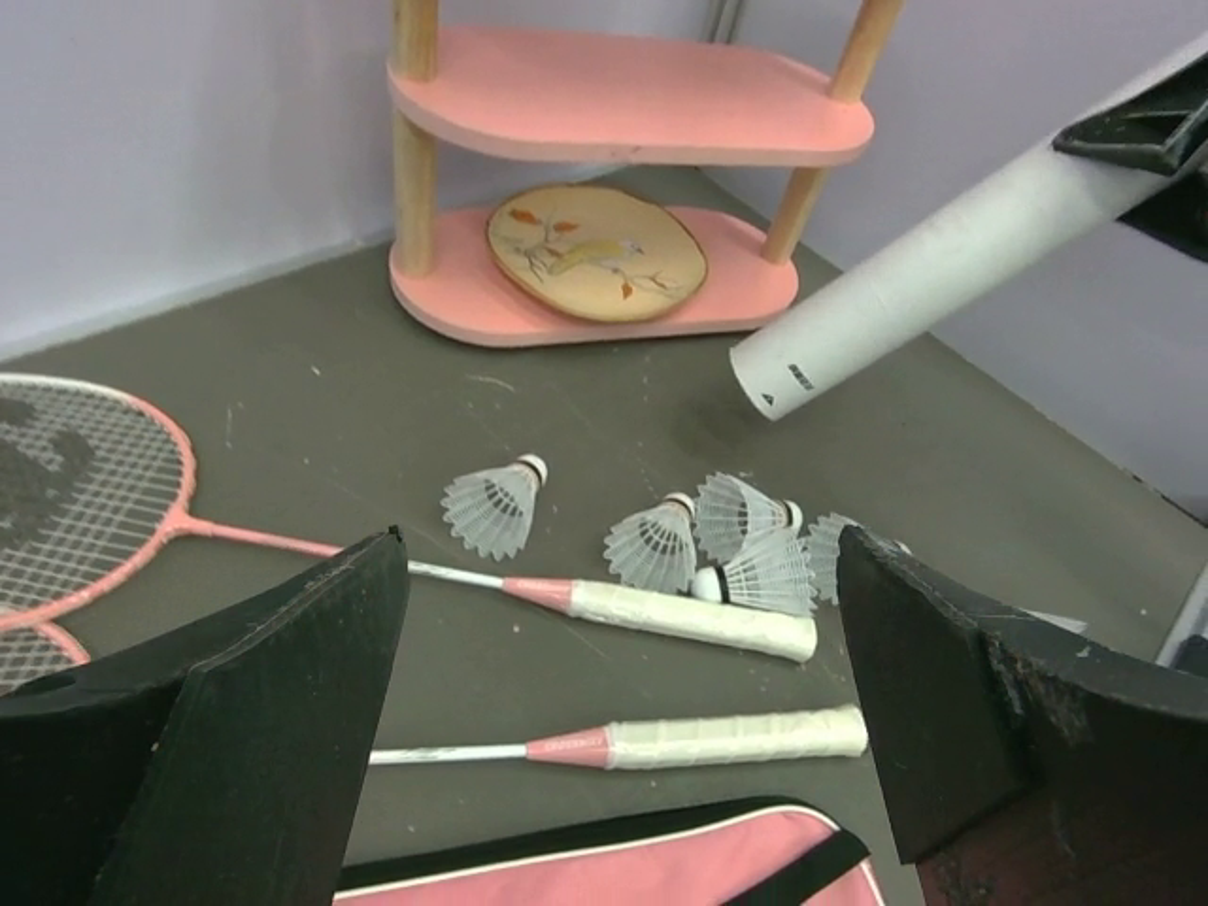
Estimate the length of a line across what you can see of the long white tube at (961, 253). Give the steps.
Actual size ≈ 6.0 cm
Opposite edges: (937, 212), (984, 292)
Size in pixels = √((984 - 937)² + (292 - 212)²) = 93 px
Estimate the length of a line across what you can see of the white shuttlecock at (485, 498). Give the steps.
Actual size ≈ 5.9 cm
Opposite edges: (448, 487), (532, 513)
Size in pixels = √((532 - 448)² + (513 - 487)²) = 88 px
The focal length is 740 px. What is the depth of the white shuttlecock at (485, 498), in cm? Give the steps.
Distance from the camera = focal length × actual size / size in pixels = 740 × 5.9 / 88 = 49.6 cm
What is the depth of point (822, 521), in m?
0.541
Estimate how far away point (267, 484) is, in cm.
49.9
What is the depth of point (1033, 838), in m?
0.077
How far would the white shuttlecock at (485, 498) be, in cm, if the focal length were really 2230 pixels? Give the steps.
Distance from the camera = focal length × actual size / size in pixels = 2230 × 5.9 / 88 = 149.5 cm
